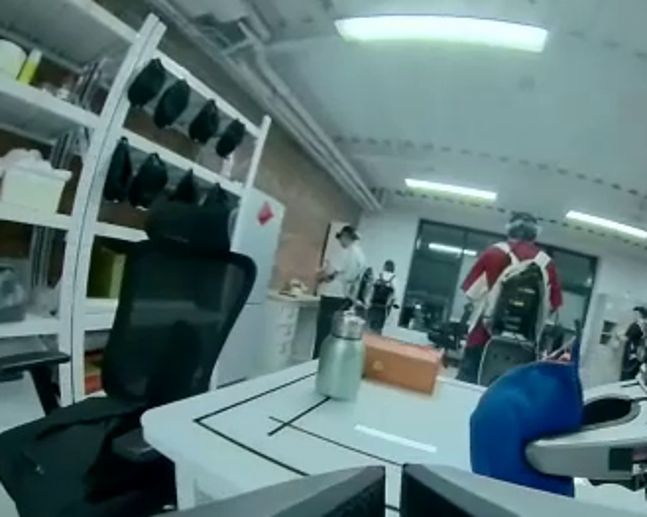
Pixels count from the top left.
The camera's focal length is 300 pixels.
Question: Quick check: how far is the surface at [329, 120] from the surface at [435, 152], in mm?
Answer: approximately 1382 mm

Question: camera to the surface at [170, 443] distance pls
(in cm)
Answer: approximately 26.2 cm

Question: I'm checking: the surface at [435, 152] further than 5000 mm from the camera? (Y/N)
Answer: N

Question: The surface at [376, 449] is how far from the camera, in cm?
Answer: approximately 30.4 cm

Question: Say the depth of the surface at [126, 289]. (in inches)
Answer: approximately 37.8 in

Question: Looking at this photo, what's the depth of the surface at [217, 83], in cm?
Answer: approximately 248.0 cm

